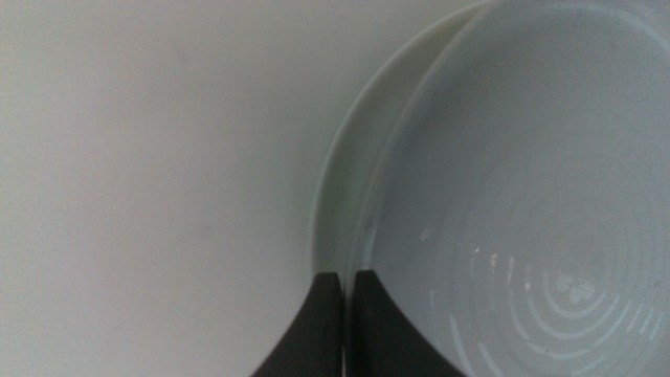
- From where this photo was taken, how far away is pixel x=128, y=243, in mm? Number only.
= 170
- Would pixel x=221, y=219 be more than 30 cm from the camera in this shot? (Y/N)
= N.
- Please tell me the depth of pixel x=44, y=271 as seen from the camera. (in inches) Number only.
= 6.5
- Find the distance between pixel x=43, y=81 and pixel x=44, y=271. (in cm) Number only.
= 6.7
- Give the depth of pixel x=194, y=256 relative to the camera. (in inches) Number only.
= 6.9
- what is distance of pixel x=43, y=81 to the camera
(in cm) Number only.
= 16.7
